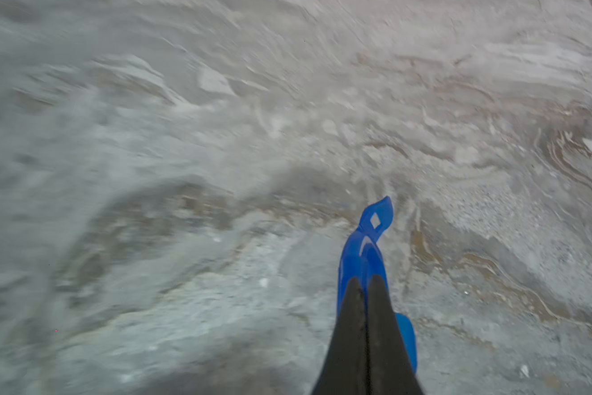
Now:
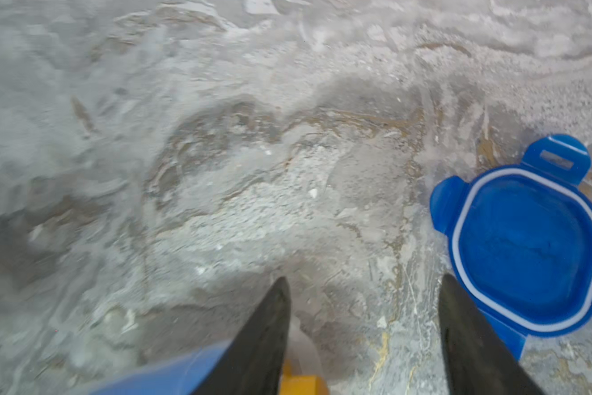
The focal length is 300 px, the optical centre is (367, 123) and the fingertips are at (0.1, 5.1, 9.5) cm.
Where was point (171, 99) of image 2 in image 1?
[99, 175]
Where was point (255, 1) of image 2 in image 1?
[210, 78]
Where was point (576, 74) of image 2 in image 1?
[481, 179]
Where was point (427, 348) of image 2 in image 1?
out of view
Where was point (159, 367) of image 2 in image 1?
out of view
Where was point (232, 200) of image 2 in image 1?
[171, 293]
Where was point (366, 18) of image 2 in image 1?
[321, 111]
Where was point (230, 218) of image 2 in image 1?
[168, 313]
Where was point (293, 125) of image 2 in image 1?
[246, 212]
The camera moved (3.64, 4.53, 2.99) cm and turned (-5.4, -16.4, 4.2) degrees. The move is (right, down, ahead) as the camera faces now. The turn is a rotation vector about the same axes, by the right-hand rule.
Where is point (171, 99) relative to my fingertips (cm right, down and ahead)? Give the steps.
In image 1: (99, 175)
Lens distortion: small
Corrected for the turn = (99, 175) rotated by (5.4, 16.4, -4.2) degrees = (229, 153)
Disparity in x = 229 − 171 = 58 px
Pixels from centre = 229 − 367 = -138 px
Depth = (focal length × move right − pixels from centre × move ahead) / disparity = (300 × 3.64 − (-138) × 2.99) / 58 = (1092 − (-412.62)) / 58 = 1504.62 / 58 = 25.9 cm
Right of the camera ≈ -16.9 cm
Down from the camera ≈ -1.9 cm
Offset = (right, down, depth) − fingertips = (-16.9, -1.9, 25.9) − (0.1, 5.1, 9.5) = (-17.0, -7.0, 16.4) cm
Would closing now pinch that exact spot? no
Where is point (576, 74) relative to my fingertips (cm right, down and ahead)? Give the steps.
In image 1: (481, 179)
Lens distortion: small, but non-square pixels can throw off triangulation
Estimated depth ≈ 20.6 cm
Right of the camera ≈ 14.4 cm
Down from the camera ≈ -3.2 cm
Offset = (right, down, depth) − fingertips = (14.4, -3.2, 20.6) − (0.1, 5.1, 9.5) = (14.3, -8.3, 11.1) cm
Would closing now pinch that exact spot? no
